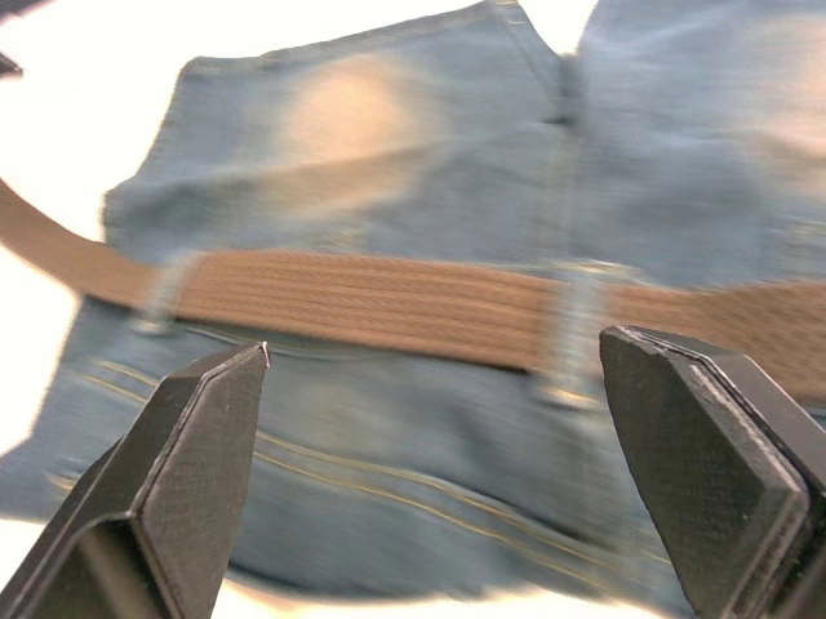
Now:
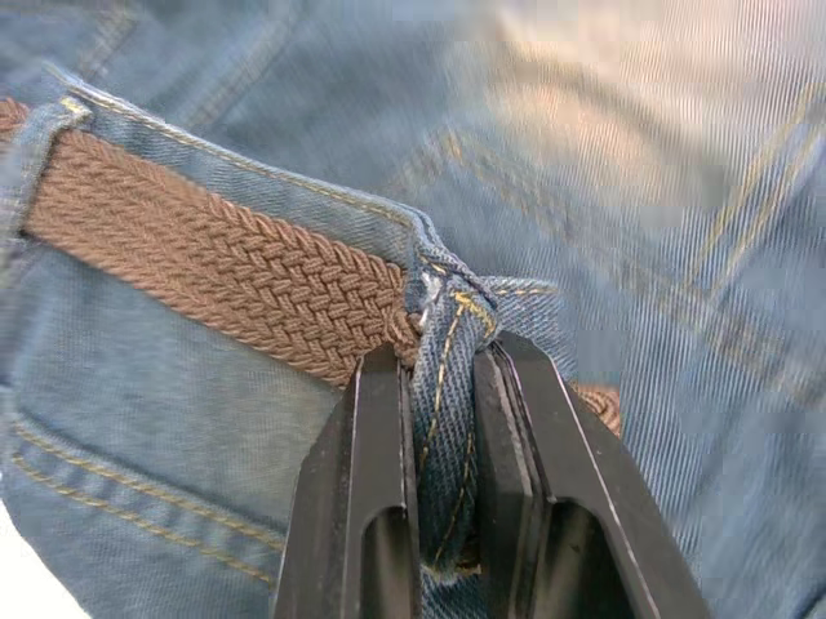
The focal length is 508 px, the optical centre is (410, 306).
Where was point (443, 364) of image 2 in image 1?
out of view
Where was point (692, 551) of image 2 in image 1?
out of view
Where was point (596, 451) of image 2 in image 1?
out of view
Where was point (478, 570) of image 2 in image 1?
out of view
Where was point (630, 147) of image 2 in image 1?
out of view
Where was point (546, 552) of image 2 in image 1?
out of view
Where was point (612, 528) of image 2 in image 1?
out of view
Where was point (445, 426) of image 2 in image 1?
out of view
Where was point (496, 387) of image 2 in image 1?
out of view
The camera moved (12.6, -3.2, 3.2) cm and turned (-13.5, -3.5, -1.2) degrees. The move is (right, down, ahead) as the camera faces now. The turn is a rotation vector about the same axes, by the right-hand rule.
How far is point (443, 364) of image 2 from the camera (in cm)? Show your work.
Same point in image 1: out of view, so can't triangulate
Depth ≈ 7.7 cm
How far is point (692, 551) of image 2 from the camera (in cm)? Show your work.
Same point in image 1: out of view, so can't triangulate
Depth ≈ 9.6 cm
